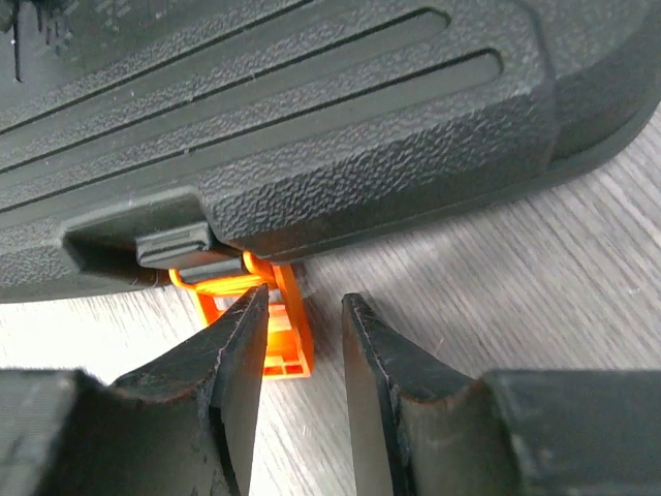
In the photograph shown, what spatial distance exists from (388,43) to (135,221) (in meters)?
0.07

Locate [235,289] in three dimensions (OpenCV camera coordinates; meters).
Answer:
(-0.031, 0.014, 0.145)

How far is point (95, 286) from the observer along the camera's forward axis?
136mm

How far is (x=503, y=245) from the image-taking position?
0.14 metres

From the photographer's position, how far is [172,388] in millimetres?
67

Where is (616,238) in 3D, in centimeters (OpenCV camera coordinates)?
(8.2, -0.3, 13.2)

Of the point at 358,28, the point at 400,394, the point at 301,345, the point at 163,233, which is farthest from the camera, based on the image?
the point at 301,345

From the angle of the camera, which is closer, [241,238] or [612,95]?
[612,95]

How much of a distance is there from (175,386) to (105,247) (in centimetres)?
7.0

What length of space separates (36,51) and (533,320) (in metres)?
0.17

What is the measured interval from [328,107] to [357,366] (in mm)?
55

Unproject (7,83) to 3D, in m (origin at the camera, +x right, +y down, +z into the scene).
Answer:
(-0.094, -0.048, 0.126)

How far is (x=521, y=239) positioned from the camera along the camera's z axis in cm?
14.0

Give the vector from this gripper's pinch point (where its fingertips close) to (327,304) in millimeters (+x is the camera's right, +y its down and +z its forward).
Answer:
(8, 2, 9)

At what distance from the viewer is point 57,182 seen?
0.12 m

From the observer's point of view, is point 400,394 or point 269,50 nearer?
point 400,394

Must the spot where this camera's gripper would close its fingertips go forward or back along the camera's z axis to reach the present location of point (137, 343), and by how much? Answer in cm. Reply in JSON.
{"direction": "forward", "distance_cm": 3.5}

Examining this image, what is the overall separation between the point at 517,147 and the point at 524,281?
0.223 feet

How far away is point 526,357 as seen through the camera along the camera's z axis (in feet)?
0.45

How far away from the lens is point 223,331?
102mm

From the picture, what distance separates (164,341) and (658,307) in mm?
169

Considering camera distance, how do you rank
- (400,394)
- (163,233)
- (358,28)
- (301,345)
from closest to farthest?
(400,394) → (358,28) → (163,233) → (301,345)

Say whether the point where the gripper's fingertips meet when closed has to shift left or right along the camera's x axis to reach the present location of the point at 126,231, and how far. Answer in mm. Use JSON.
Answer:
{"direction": "left", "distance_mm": 44}

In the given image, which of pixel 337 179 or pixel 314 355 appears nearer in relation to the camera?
pixel 337 179

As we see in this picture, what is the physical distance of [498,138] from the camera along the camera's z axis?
8.2 centimetres

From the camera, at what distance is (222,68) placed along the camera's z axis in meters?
0.10

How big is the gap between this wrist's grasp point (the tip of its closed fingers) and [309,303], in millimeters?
11
